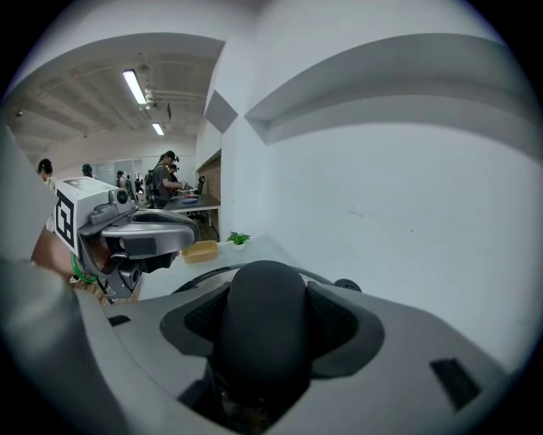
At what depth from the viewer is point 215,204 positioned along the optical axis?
1.72 m

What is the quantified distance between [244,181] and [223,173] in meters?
0.28

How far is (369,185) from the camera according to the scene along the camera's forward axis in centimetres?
31.4

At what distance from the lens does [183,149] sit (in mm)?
3890

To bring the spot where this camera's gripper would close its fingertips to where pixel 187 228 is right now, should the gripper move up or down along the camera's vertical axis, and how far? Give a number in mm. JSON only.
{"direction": "up", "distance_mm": 43}

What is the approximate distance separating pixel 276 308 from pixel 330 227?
1.396ft

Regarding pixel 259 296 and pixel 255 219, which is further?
pixel 255 219

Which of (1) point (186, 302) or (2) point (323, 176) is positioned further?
(2) point (323, 176)

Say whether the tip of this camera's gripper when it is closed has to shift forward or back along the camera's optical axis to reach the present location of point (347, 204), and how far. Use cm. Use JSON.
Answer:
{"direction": "forward", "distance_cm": 27.5}

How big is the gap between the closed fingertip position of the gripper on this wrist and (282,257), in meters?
0.52

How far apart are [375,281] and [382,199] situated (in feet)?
0.83

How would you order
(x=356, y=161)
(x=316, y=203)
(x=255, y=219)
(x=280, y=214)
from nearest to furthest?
(x=356, y=161), (x=316, y=203), (x=280, y=214), (x=255, y=219)

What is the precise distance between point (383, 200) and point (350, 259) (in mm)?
215

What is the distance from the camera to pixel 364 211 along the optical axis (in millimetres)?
337

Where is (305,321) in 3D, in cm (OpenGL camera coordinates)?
(2.7, -7.7, -8.1)

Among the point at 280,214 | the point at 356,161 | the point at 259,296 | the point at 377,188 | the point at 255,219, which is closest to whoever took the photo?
the point at 259,296

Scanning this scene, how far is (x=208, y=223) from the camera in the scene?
2.84 metres

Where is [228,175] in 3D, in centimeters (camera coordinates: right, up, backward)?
(-27.1, 28.6, -78.3)

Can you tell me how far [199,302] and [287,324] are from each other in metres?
0.06

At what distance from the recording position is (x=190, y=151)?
4.04 m

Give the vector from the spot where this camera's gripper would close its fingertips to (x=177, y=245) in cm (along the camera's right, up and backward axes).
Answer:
(-8.9, 2.6, -0.8)

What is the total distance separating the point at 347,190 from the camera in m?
0.38

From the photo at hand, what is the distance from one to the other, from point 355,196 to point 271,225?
1.664ft

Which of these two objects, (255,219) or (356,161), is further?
(255,219)

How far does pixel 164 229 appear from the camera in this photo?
0.10 m

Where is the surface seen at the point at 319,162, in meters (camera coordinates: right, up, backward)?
(0.185, 0.217, -0.447)

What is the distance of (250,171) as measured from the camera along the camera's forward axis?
2.389 feet
